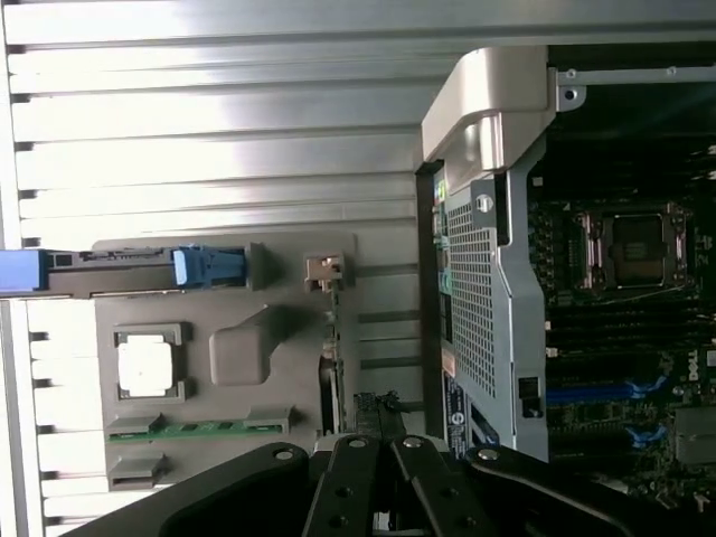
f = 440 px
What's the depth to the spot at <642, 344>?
36.1 cm
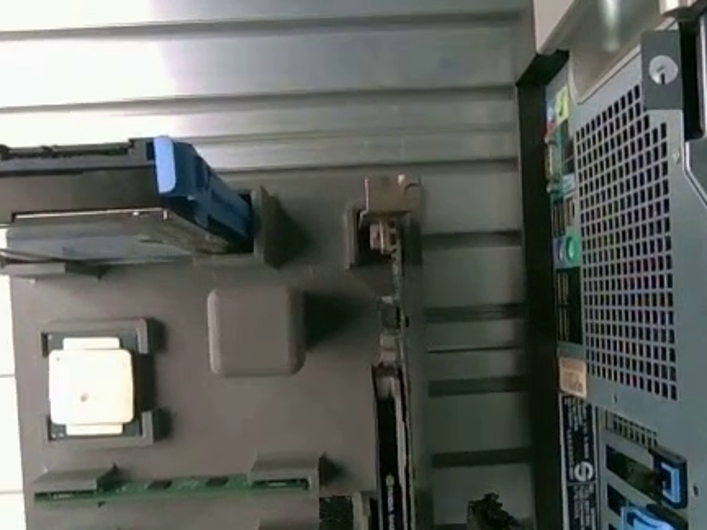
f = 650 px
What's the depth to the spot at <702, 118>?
20.0 cm
